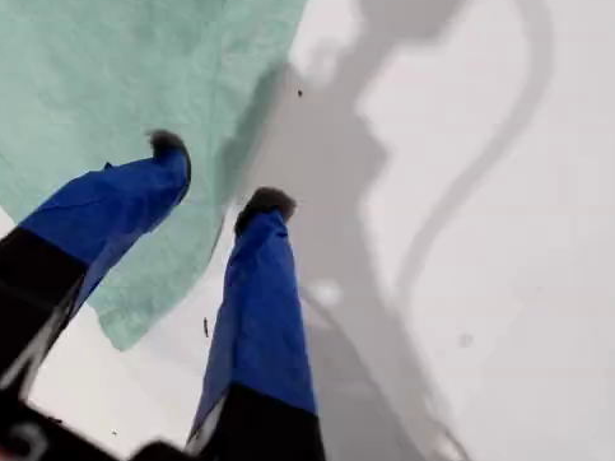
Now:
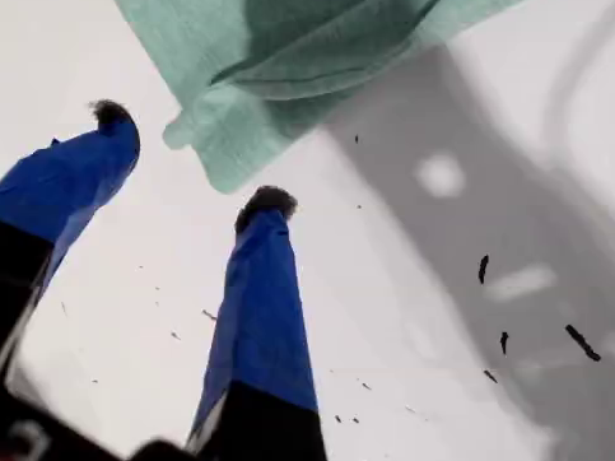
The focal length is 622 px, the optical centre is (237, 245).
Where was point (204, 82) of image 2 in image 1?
hidden
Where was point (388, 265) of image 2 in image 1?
[156, 337]
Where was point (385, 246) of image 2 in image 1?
[151, 323]
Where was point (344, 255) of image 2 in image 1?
[128, 336]
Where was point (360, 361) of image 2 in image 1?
[155, 420]
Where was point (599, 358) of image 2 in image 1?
hidden
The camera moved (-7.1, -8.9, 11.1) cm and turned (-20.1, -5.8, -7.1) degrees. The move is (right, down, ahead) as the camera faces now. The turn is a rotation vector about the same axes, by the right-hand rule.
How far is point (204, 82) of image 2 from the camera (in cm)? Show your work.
Same point in image 1: hidden, so can't triangulate
Estimated depth ≈ 26.1 cm
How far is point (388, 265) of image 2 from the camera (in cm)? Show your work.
Same point in image 1: (156, 337)
Lens distortion: small
Without the rotation = (156, 337) rotated by (20.1, 5.8, 7.1) degrees = (222, 110)
Shift in x = 222 - 388 = -166 px
Pixels from centre = 222 - 237 = -15 px
Depth = (focal length × move right - pixels from centre × move ahead) / shift = (622 × (-7.1) - (-15) × 11.1) / (-166) = (-4416.2 - (-166.5)) / (-166) = -4249.7 / (-166) = 25.6 cm
